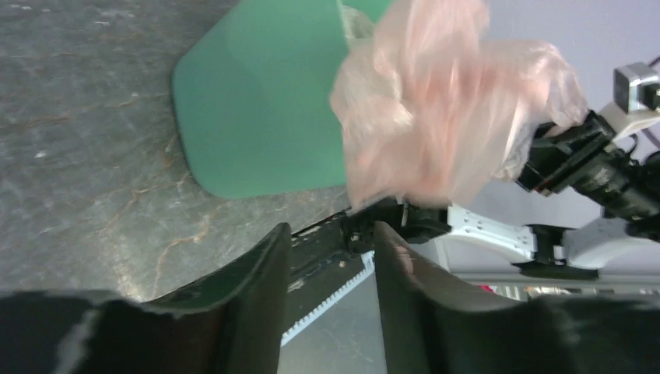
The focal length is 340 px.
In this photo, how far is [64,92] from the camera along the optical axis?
307 mm

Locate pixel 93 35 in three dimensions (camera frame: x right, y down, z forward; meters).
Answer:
(-0.241, -0.152, 0.332)

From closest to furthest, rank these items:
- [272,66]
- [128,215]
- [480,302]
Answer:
[480,302], [272,66], [128,215]

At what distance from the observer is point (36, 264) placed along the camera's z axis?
0.28 meters

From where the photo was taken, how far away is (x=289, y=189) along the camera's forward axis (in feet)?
1.06

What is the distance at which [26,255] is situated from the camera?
272 mm

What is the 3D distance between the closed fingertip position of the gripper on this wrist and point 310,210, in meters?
0.39

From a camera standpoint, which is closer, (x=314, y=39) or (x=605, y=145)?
(x=314, y=39)

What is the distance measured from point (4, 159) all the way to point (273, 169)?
0.22 meters

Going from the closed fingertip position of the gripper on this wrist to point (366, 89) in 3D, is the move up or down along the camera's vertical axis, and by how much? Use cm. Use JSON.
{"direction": "up", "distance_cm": 7.5}

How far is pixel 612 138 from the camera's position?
34.1cm

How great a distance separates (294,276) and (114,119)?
297mm

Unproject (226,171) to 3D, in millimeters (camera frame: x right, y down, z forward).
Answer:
(-111, -16, 341)

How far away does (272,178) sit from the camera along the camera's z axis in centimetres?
31.1

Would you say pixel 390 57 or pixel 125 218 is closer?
pixel 390 57

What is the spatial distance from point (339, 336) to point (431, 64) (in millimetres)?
473

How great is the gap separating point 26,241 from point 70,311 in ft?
1.10

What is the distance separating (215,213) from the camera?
408 mm

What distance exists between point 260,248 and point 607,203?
1.454 feet

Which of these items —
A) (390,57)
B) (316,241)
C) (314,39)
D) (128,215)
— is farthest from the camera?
(316,241)

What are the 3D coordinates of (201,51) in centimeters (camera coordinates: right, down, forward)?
(-13.1, -13.5, 32.9)

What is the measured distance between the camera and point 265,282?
8.7 centimetres

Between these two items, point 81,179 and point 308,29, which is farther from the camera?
point 81,179

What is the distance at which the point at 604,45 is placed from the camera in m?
0.63

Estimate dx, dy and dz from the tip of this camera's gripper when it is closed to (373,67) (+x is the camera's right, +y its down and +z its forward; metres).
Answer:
(0.023, -0.087, 0.040)

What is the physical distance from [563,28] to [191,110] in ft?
2.34

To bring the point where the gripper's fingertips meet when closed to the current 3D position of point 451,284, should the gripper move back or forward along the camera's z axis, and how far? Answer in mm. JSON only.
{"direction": "back", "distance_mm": 68}
